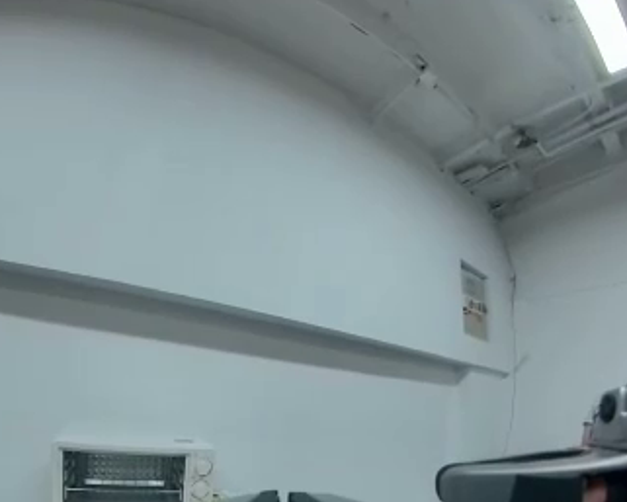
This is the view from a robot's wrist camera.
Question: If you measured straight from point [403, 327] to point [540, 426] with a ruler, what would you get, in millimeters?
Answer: 1721 mm.

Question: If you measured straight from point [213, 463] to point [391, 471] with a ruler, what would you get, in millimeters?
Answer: 1285 mm.

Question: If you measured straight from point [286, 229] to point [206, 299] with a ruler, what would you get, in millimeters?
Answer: 505 mm.

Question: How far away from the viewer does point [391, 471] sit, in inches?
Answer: 54.4 in.

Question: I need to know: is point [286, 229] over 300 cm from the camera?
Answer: No.

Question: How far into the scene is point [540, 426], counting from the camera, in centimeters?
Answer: 185.9 cm.

